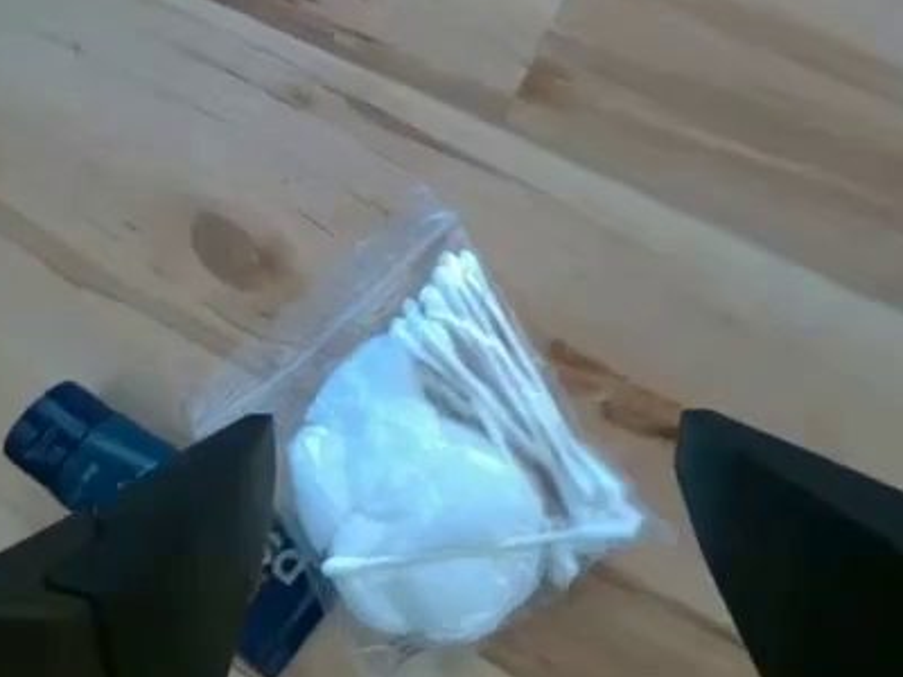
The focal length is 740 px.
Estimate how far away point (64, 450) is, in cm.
20.6
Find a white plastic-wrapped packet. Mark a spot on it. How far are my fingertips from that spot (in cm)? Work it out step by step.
Where the fingertips would meet: at (492, 436), depth ≈ 10.9 cm
White plastic-wrapped packet: at (454, 504), depth ≈ 17.5 cm
Forward = object depth - fingertip depth = 17.5 - 10.9 = 6.6 cm
Right of the fingertips ≈ -0.3 cm
Down from the fingertips ≈ 2.8 cm
Total distance = √(forward² + right² + down²) = √(6.6² + (-0.3)² + 2.8²) = 7.2 cm
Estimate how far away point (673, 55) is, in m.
0.189
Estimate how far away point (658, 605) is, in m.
0.191
